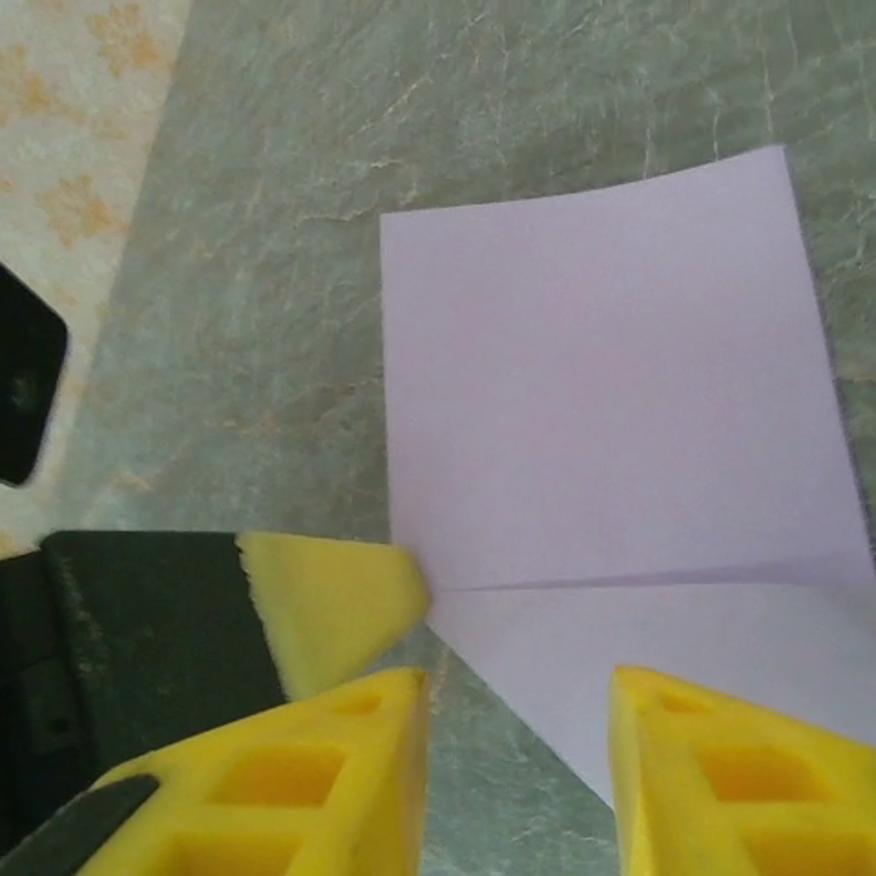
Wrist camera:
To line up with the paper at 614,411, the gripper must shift right.
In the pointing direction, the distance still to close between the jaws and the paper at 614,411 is 105 mm.
